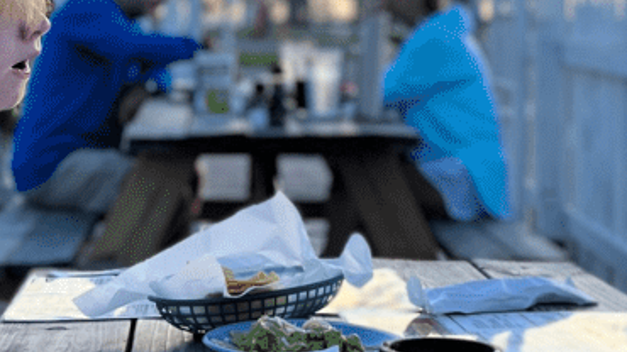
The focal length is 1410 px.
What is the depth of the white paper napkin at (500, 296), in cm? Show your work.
Edge pixels: (409, 298), (595, 298)
Real span ≈ 30.9 cm
Span in pixels = 595 - 409 = 186 px
Distance from the camera = focal length * real span / span in pixels = 1410 * 30.9 / 186 = 234.2 cm
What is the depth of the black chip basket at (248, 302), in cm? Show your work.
Edge pixels: (160, 315), (337, 291)
Real span ≈ 25.5 cm
Span in pixels = sqrt((337 - 160)^2 + (315 - 291)^2) = 179 px
Distance from the camera = focal length * real span / span in pixels = 1410 * 25.5 / 179 = 200.9 cm
